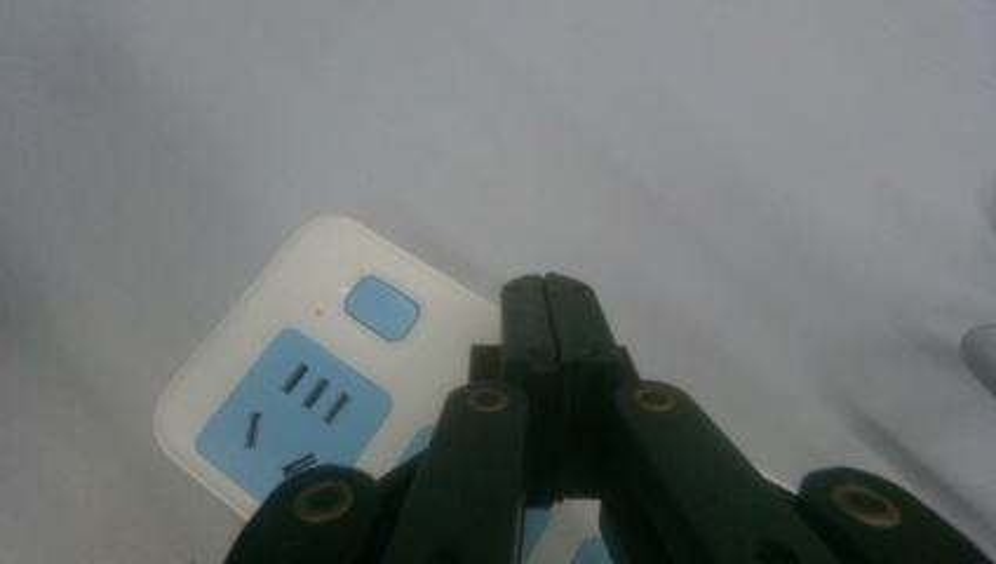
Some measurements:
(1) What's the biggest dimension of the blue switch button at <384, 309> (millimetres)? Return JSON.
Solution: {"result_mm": 17}
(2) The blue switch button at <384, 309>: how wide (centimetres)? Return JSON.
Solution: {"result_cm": 1.2}
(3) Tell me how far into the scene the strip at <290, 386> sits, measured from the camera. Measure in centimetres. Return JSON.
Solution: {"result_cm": 12.0}
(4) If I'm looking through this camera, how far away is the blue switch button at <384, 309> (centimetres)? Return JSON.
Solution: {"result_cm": 12.5}
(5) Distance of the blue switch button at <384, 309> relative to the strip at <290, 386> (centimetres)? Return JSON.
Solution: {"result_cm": 2.8}
